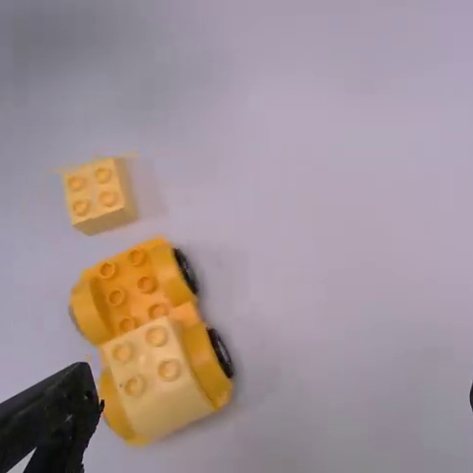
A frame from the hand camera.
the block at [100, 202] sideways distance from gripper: 105 mm left
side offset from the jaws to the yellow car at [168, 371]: 51 mm left
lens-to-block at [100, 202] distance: 219 mm
